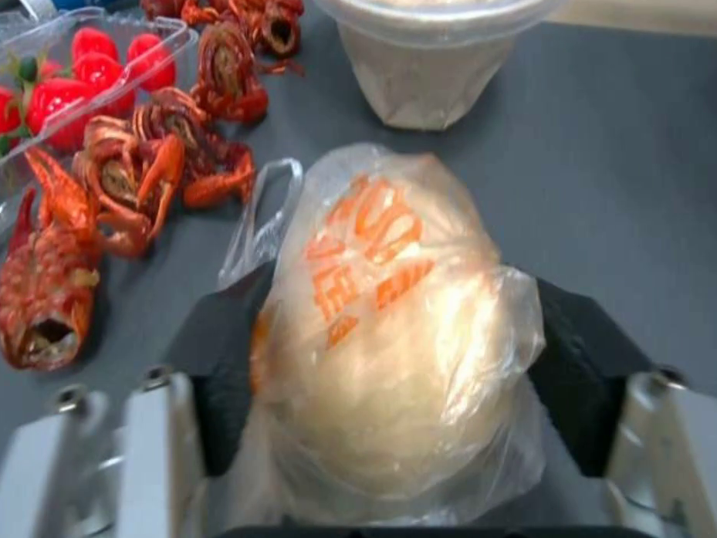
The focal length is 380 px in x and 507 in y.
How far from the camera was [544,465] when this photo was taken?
110 millimetres

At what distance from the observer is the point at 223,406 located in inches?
3.25

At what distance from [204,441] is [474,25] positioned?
14.3 cm

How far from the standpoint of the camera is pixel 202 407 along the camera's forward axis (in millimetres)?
81

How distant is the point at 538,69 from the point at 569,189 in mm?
108

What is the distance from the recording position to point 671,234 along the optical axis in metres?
0.162

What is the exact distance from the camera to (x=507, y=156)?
20.0 cm

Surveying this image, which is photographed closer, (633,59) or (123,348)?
(123,348)

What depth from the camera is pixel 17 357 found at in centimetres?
11.9

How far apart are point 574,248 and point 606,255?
0.012 metres

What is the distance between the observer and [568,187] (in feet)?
0.601

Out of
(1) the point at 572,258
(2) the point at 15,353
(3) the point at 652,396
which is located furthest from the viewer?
(1) the point at 572,258

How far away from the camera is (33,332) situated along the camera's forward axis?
0.395 feet

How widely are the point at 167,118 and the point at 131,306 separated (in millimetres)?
79

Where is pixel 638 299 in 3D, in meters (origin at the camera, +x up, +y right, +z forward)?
(-0.009, 0.107, 0.143)

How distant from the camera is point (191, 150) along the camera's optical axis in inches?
7.16

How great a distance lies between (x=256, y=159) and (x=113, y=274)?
0.273ft

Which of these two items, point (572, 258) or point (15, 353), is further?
point (572, 258)

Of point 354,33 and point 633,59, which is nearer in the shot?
point 354,33

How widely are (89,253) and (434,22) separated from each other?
0.478ft

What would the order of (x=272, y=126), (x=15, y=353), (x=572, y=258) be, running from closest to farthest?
1. (x=15, y=353)
2. (x=572, y=258)
3. (x=272, y=126)

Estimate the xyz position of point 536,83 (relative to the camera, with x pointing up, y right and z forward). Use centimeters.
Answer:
(9.1, 11.7, 24.6)

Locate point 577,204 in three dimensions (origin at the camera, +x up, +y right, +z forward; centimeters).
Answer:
(2.3, 10.3, 17.5)
